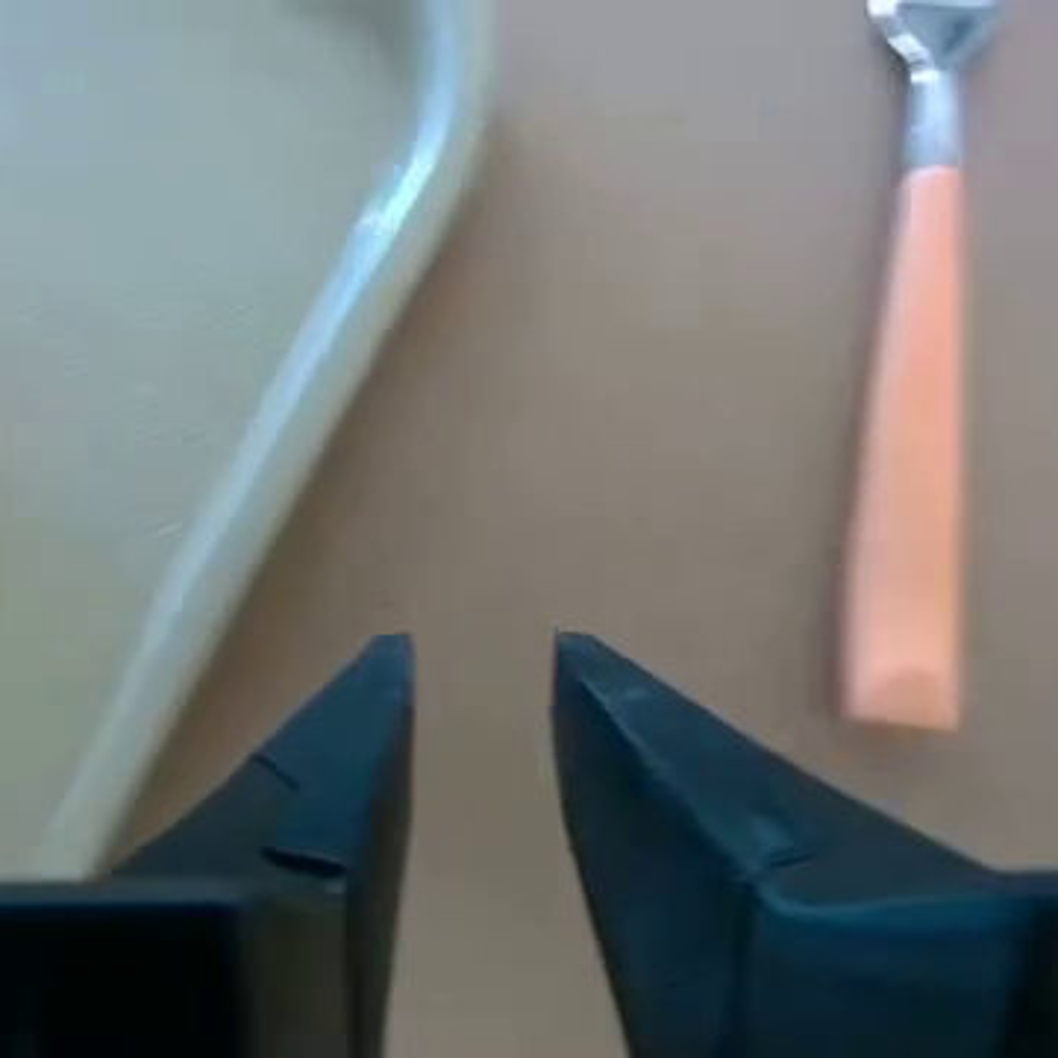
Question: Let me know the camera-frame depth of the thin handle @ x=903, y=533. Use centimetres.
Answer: 18.3 cm

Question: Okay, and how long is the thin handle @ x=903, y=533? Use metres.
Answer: 0.113 m

